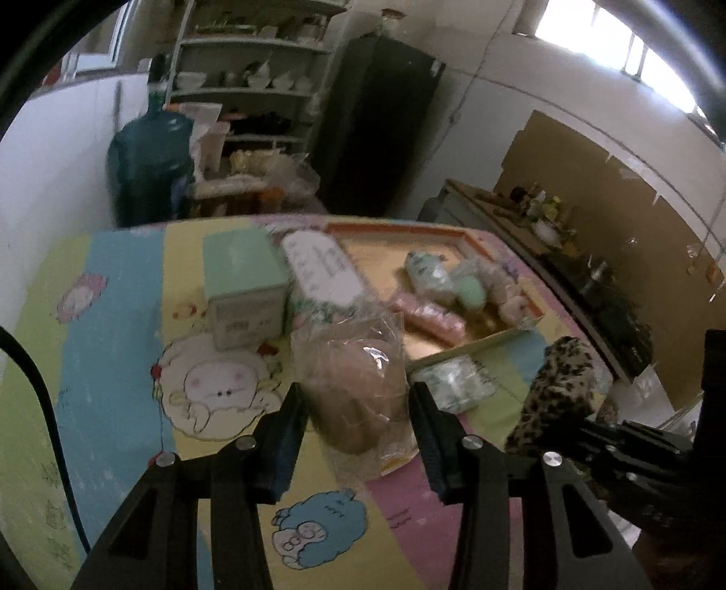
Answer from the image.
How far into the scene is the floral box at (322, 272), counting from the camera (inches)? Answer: Around 9.6 in.
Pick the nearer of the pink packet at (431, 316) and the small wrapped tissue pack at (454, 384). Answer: The small wrapped tissue pack.
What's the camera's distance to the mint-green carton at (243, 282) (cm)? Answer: Around 19.8 cm.
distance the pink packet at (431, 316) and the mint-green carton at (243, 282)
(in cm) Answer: Around 20.3 cm.
